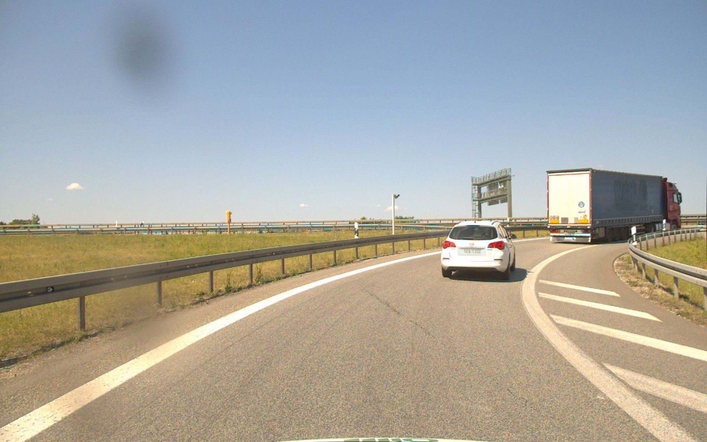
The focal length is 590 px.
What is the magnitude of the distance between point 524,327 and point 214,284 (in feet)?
24.1

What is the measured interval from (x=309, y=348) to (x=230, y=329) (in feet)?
5.20

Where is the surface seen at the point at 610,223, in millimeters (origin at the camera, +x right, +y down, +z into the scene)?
(14719, 341, 34852)

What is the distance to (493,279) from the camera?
50.8ft

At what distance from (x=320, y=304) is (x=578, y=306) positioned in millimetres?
4723

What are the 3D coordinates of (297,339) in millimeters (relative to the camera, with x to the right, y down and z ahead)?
(-770, 1447, 7424)

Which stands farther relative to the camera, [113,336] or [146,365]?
[113,336]

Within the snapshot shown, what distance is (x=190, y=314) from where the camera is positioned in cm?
922

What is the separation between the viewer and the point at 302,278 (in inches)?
579

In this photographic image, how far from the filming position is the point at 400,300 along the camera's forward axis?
11260 mm

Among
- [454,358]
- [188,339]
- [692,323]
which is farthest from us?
[692,323]

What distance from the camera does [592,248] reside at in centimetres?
2932

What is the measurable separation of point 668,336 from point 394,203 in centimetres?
2230

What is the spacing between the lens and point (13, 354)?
257 inches

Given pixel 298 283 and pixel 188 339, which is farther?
pixel 298 283

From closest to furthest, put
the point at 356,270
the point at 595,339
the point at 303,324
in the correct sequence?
the point at 595,339 < the point at 303,324 < the point at 356,270

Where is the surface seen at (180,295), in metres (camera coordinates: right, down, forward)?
(-3.39, 1.42, 11.26)

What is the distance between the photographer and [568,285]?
14.3 meters

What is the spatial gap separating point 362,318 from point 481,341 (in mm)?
2050

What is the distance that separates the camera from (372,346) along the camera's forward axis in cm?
709

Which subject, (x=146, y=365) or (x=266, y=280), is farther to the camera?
(x=266, y=280)

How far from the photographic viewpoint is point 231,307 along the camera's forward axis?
32.6 ft

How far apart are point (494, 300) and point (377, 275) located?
15.7ft
